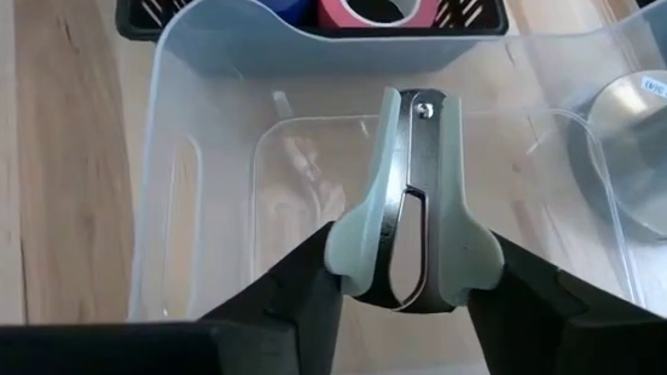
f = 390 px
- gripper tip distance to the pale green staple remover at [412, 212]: 1.7 cm.
